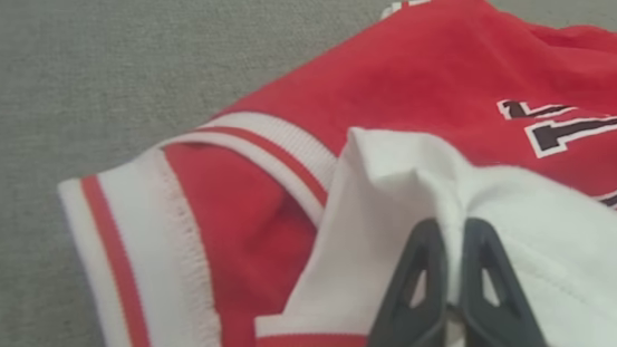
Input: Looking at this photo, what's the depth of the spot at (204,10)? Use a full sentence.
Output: The z-distance from the camera to the spot at (204,10) is 26.8 centimetres.
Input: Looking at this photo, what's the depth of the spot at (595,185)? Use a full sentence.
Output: The z-distance from the camera to the spot at (595,185) is 16.4 centimetres.
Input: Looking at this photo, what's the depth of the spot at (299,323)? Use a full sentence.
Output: The z-distance from the camera to the spot at (299,323) is 12.6 centimetres.
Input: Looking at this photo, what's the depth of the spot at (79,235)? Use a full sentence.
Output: The z-distance from the camera to the spot at (79,235) is 12.6 centimetres.
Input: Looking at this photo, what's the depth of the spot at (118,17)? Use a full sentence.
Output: The z-distance from the camera to the spot at (118,17) is 25.6 centimetres.
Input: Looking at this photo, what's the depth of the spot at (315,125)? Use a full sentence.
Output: The z-distance from the camera to the spot at (315,125) is 14.6 centimetres.
